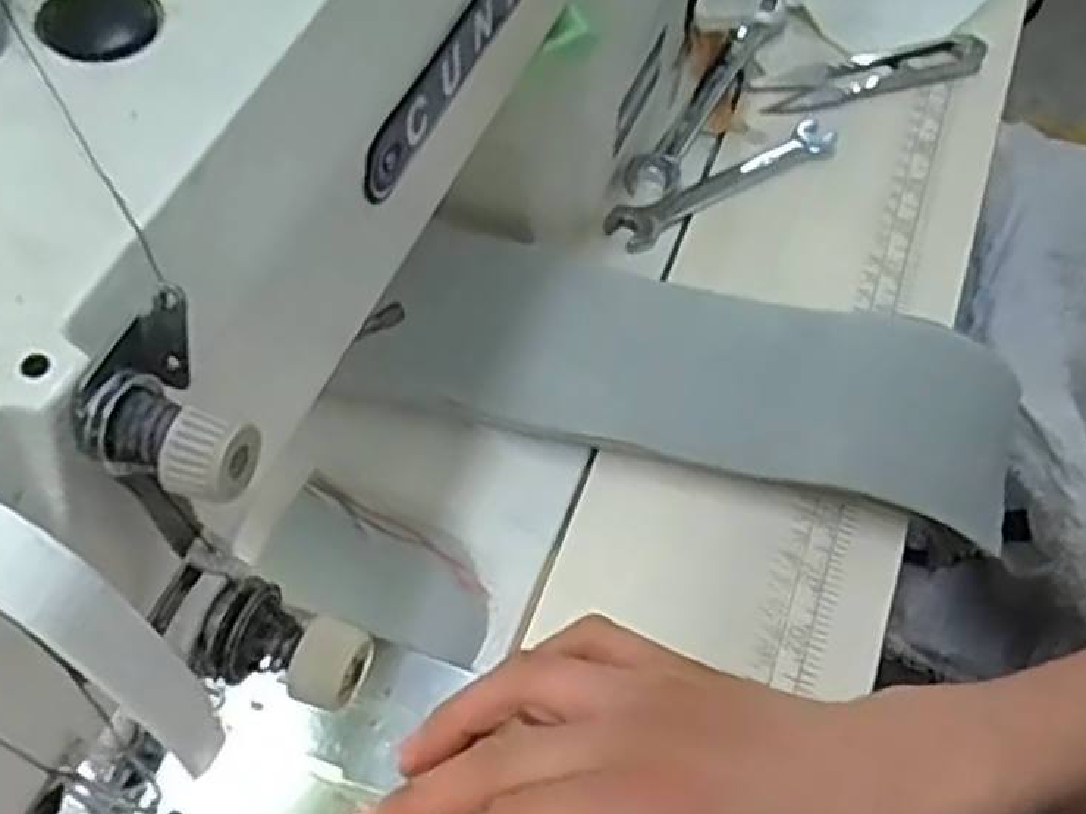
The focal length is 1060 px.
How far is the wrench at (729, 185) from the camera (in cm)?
46.7
